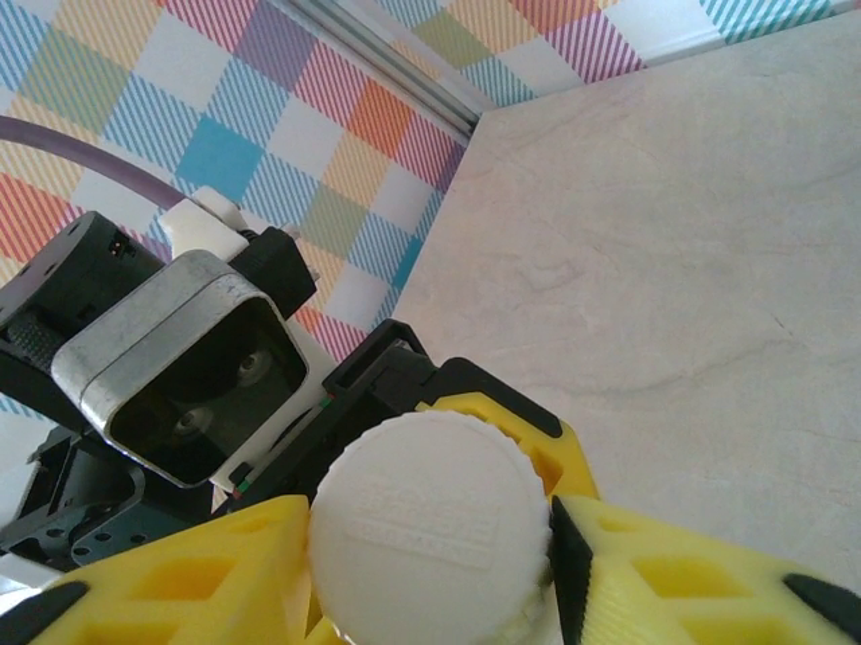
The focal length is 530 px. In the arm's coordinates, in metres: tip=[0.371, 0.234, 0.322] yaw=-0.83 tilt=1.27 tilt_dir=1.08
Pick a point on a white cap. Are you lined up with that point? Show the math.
White cap: at (428, 538)
Spot straight below the gripper: (432, 523)
Error right in the image ~ 0.007 m
Error up in the image ~ -0.005 m
Image right, in the arm's axes = (cos(yaw), sin(yaw)) = (cos(-0.83), sin(-0.83)) = (0.675, -0.738)
Image up, in the arm's axes = (-sin(yaw), cos(yaw)) = (0.738, 0.675)
Move = error right * image right + error up * image up = 0.007 * (0.675, -0.738) + (-0.005) * (0.738, 0.675) = (0.001, -0.009) m
Target = tip + move = (0.371, 0.234) + (0.001, -0.009) = (0.372, 0.225) m
Length of the move = sqrt(0.001**2 + (-0.009)**2) = 0.009 m
Lined up (within 0.02 m)? 0.009 < 0.02, so yes
